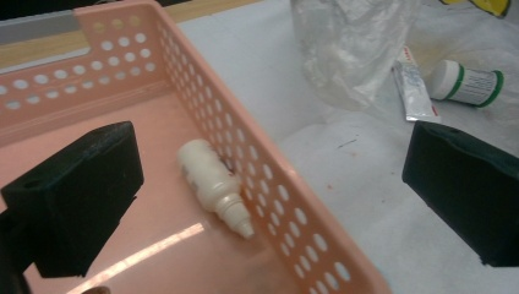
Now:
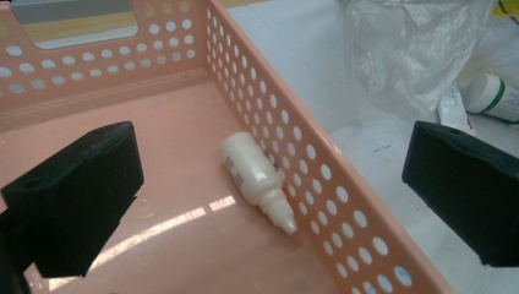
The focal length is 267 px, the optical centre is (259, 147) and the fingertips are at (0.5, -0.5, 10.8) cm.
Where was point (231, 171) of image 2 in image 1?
[187, 179]
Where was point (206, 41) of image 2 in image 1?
[162, 53]
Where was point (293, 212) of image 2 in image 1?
[249, 215]
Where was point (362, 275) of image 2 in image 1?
[314, 273]
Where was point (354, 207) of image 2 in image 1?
[295, 206]
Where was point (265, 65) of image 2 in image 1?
[207, 71]
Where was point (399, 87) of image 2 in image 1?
[337, 80]
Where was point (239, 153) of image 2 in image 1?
[193, 161]
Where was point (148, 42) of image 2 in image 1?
[103, 59]
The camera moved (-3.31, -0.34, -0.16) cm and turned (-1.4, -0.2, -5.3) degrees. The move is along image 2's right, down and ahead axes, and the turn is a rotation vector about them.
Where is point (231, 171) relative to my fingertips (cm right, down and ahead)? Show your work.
Same point in image 1: (187, 179)
Lens distortion: small
Corrected for the turn = (187, 179) rotated by (1.4, 0.2, 5.3) degrees = (186, 166)
Disparity in x = 186 - 231 = -45 px
Pixels from centre = 186 - 259 = -73 px
Depth = (focal length × move right - pixels from centre × move ahead) / disparity = (267 × (-3.31) - (-73) × (-0.16)) / (-45) = (-883.77 - 11.68) / (-45) = -895.45 / (-45) = 19.9 cm
Right of the camera = (x - centre x) × depth / focal length = (231 - 259) × 19.9 / 267 = -2.1 cm
Down from the camera = (y - centre y) × depth / focal length = (171 - 147) × 19.9 / 267 = 1.8 cm
From the fingertips = (right, down, depth) - fingertips = (-2.1, 1.8, 19.9) - (0.5, -0.5, 10.8) = (-2.6, 2.3, 9.1) cm
Between the fingers? no
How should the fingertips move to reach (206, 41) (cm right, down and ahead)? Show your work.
Same point in image 1: (162, 53)
Lens distortion: small
Corrected for the turn = (162, 53) rotated by (1.4, 0.2, 5.3) degrees = (172, 37)
Disparity in x = 172 - 206 = -34 px
Pixels from centre = 172 - 259 = -87 px
Depth = (focal length × move right - pixels from centre × move ahead) / disparity = (267 × (-3.31) - (-87) × (-0.16)) / (-34) = (-883.77 - 13.92) / (-34) = -897.69 / (-34) = 26.4 cm
Right of the camera = (x - centre x) × depth / focal length = (206 - 259) × 26.4 / 267 = -5.2 cm
Down from the camera = (y - centre y) × depth / focal length = (41 - 147) × 26.4 / 267 = -10.5 cm
From the fingertips = (right, down, depth) - fingertips = (-5.2, -10.5, 26.4) - (0.5, -0.5, 10.8) = (-5.7, -10.0, 15.6) cm
Between the fingers? no
